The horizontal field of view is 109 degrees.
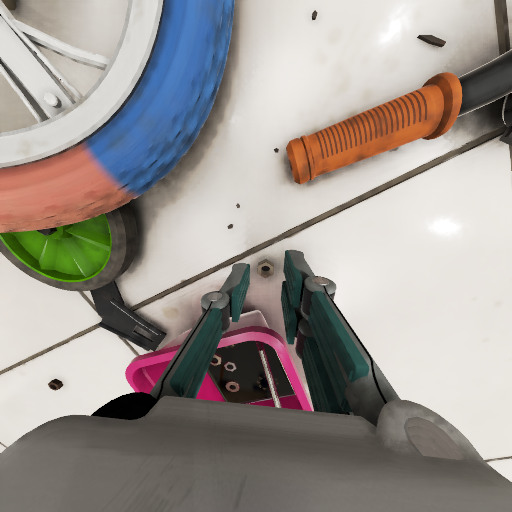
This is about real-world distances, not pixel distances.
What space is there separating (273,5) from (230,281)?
176 mm

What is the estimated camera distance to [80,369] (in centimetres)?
24.7

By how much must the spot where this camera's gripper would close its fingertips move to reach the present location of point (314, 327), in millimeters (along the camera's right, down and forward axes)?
(18, 9, -51)

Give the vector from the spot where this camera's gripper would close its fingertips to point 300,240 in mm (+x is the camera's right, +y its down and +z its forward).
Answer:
(33, -35, 35)

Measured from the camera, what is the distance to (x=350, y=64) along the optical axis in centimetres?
12.1

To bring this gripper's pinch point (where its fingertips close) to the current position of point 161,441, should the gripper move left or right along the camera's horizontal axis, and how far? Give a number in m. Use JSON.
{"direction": "left", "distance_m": 0.022}

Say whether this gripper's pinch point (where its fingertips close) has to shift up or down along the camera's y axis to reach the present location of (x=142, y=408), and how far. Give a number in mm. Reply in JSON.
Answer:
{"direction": "down", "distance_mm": 16}

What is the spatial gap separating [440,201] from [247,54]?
180mm

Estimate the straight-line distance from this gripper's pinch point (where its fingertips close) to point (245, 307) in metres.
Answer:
0.074

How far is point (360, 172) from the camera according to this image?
141mm

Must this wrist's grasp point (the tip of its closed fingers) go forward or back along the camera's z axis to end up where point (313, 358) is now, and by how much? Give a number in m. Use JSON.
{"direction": "back", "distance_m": 0.050}

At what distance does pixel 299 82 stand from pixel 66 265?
0.248 meters

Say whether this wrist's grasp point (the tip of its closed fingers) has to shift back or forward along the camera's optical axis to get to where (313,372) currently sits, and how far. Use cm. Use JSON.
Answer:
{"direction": "back", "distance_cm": 5.3}

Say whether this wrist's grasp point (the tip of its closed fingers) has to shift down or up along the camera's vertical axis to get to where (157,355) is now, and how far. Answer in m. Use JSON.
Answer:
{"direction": "down", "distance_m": 0.054}

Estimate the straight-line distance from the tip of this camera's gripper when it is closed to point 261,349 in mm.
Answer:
88

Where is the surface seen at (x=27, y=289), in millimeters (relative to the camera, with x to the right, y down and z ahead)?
(-262, 38, 207)

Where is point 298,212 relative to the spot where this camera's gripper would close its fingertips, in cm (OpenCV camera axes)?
(3.0, -5.9, 2.7)

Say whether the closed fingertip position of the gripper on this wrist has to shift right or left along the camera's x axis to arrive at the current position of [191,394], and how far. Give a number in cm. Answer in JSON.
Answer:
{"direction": "left", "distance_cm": 2.9}

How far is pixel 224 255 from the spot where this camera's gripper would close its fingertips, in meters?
0.063

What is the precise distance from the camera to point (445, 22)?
0.364ft
